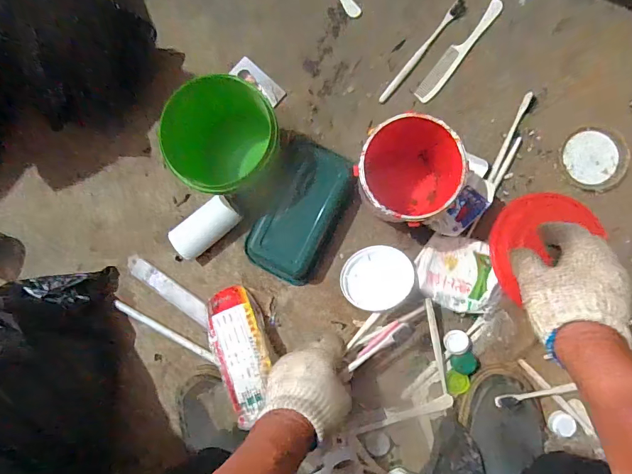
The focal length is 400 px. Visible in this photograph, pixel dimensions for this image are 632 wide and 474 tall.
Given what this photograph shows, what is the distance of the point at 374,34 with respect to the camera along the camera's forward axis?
54.4 centimetres

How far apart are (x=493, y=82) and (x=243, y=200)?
37.2 cm

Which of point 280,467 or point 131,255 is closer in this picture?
point 280,467

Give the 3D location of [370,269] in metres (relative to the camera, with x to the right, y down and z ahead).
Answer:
(0.072, 0.043, 0.533)

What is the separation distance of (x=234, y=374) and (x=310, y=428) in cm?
13.1

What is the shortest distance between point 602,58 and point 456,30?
0.661ft

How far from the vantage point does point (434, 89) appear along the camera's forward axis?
0.538 meters

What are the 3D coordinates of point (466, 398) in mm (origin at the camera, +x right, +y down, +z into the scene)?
(197, 212, 524)

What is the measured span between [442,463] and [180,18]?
2.185 feet

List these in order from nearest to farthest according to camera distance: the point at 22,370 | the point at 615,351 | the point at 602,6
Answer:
the point at 615,351
the point at 22,370
the point at 602,6

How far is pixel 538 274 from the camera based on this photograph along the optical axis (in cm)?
37.1

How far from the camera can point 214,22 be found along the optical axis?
53.8cm

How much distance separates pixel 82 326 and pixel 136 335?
7.7 centimetres

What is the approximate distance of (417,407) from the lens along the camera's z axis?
53.3 cm

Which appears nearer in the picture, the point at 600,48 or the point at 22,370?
the point at 22,370

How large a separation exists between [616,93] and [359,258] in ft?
1.356

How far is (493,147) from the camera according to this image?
0.529 m

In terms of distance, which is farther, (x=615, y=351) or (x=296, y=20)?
(x=296, y=20)

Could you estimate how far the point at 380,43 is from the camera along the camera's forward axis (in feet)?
1.785

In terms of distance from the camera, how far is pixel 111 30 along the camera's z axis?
52.3cm

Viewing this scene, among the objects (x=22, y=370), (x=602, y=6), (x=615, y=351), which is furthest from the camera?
(x=602, y=6)

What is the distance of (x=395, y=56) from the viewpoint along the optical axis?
0.543 m

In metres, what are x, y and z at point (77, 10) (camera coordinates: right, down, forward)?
(-0.300, -0.286, 0.504)
